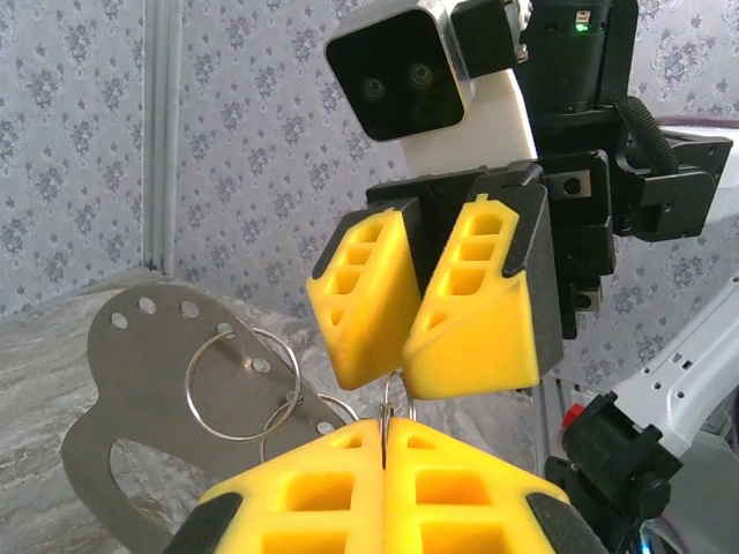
Operator: distance from camera to the surface at (551,114)? I need it in cm.
Robot: Its depth is about 20.2 centimeters.
Operator: Need the farther of the surface at (56,162) and the surface at (313,453) from the camera.
Robot: The surface at (56,162) is deeper.
Operator: Tell which is farther away: the surface at (520,481) or the surface at (177,470).
Robot: The surface at (177,470) is further away.
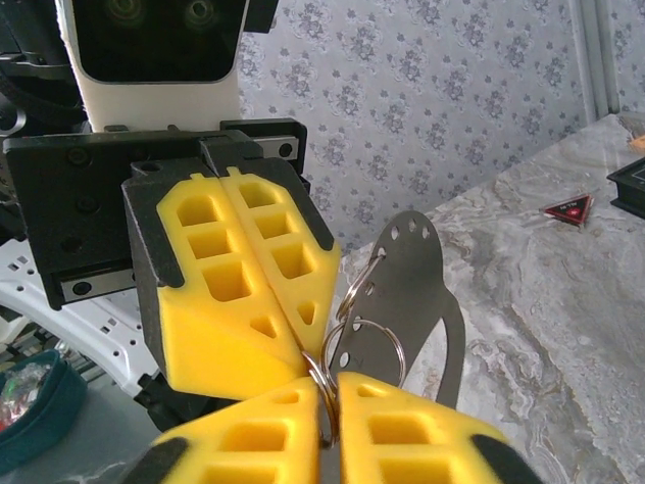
Operator: distance from camera to the surface at (455,33)? I need it in cm.
Robot: Its depth is about 63.7 centimeters.
Operator: Need the farther of the surface at (424,438) and the surface at (483,333) from the camera.
Robot: The surface at (483,333) is deeper.
Operator: Tell which is farther away: the surface at (389,434) or the surface at (603,406).
Robot: The surface at (603,406) is further away.
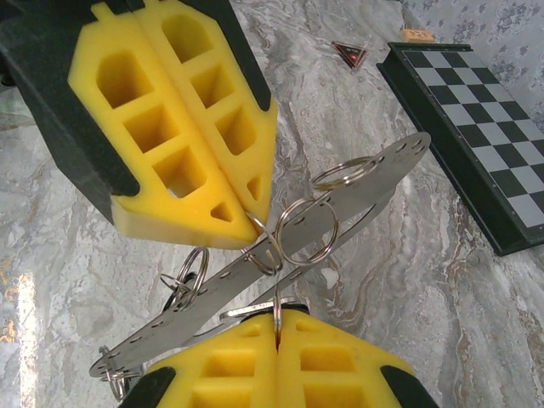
Operator: distance from camera to the surface at (523,225)? I need it in cm.
Robot: Its depth is about 38.8 centimeters.
Operator: Need the farther of the surface at (304,365) and the surface at (354,72) from the camera.
Robot: The surface at (354,72) is deeper.
Operator: Tell which is farther away: the surface at (161,33) or the surface at (287,183).
Robot: The surface at (287,183) is further away.
